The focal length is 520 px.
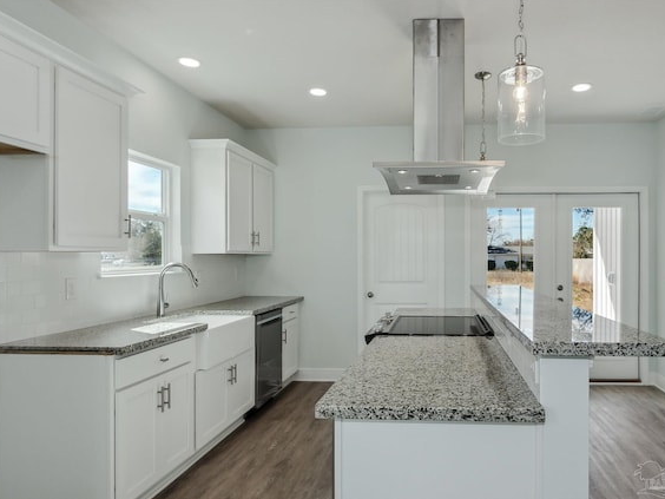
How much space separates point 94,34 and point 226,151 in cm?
146

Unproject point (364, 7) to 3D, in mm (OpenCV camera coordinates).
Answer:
(174, -1304, 2791)

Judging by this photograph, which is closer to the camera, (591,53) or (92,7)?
(92,7)

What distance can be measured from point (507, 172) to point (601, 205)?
1020mm

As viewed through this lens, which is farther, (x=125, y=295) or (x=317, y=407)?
(x=125, y=295)

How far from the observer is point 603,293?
5.36 metres

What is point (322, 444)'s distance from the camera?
365 centimetres

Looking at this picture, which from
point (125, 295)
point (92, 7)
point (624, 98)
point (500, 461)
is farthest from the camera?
point (624, 98)

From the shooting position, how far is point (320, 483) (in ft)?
9.90

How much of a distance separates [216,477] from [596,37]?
3.52 metres

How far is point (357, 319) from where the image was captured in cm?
548

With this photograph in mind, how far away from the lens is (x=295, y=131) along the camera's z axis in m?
5.58

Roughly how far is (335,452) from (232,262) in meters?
3.84

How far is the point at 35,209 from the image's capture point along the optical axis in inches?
90.9

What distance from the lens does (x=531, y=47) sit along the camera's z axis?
336 cm

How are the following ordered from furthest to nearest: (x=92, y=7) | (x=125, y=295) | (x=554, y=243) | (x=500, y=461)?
(x=554, y=243)
(x=125, y=295)
(x=92, y=7)
(x=500, y=461)

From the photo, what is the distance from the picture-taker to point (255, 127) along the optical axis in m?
5.57

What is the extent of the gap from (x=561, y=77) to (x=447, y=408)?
3297 millimetres

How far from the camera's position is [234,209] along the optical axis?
451cm

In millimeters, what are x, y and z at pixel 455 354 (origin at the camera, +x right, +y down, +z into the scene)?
(534, 455, 2250)

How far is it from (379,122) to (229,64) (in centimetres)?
205

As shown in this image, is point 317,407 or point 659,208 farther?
point 659,208

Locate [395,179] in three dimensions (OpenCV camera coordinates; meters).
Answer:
(0.39, -0.43, 3.20)
